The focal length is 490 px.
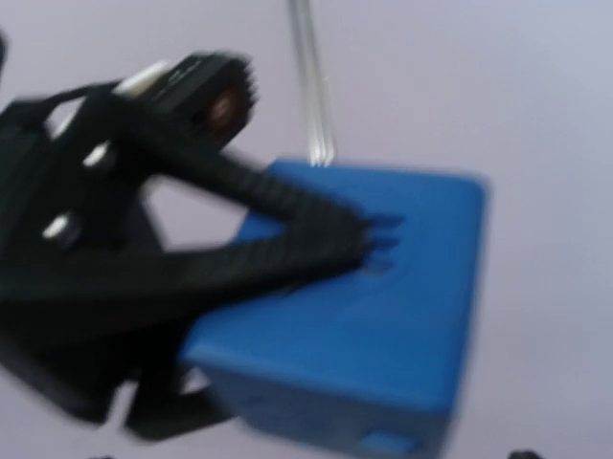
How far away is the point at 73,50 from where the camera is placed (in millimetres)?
746

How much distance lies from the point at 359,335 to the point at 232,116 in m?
0.139

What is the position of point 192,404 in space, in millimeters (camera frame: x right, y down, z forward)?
(-39, 62, 166)

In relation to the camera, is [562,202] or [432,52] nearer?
[562,202]

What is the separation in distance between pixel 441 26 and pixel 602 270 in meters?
0.354

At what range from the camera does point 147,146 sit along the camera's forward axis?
11.3 centimetres

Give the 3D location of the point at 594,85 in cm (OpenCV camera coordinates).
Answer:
(30.9, -15.3, 46.0)

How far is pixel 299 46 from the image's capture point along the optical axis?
2.369 ft

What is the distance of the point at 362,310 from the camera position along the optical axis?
8.9 centimetres

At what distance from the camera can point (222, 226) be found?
616 mm

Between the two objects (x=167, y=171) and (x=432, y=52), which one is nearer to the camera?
(x=167, y=171)

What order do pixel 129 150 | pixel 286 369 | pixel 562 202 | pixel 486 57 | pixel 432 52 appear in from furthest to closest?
pixel 432 52 > pixel 486 57 > pixel 562 202 > pixel 129 150 > pixel 286 369

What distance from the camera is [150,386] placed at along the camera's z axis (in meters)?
0.169

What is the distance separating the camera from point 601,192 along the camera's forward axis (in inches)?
18.38

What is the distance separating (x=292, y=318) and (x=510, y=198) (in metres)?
0.519

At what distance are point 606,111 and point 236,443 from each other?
1.913 ft

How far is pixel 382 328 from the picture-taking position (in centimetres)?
8.6

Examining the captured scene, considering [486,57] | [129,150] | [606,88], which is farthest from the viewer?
[486,57]

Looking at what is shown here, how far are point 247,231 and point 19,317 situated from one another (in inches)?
2.01

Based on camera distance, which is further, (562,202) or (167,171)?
(562,202)

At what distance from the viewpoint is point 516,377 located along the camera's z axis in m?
0.549

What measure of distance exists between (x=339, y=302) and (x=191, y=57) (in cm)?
13.8

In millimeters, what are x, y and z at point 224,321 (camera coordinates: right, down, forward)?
(-15, 18, 93)
